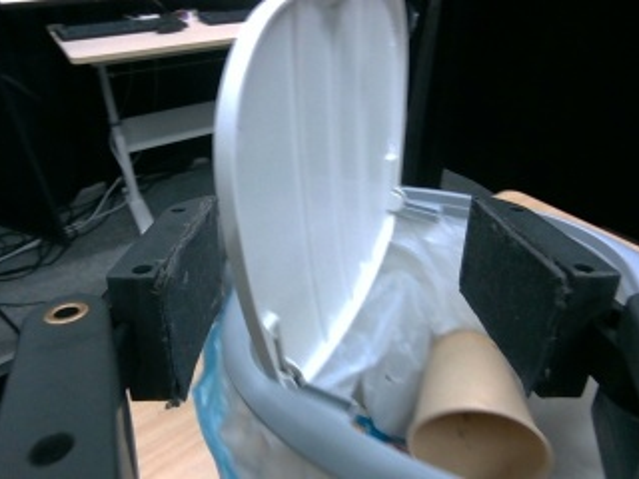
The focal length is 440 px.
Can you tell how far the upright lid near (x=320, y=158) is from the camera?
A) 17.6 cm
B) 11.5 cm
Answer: A) 17.6 cm
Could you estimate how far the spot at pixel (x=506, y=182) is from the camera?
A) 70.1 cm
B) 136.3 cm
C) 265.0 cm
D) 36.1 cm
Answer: B) 136.3 cm
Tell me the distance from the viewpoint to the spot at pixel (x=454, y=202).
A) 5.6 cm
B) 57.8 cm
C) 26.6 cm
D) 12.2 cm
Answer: C) 26.6 cm
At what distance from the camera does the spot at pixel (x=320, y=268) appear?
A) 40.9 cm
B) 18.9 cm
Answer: B) 18.9 cm
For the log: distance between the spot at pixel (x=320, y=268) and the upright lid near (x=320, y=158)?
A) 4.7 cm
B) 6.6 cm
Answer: A) 4.7 cm
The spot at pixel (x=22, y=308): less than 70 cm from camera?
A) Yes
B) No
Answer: B) No
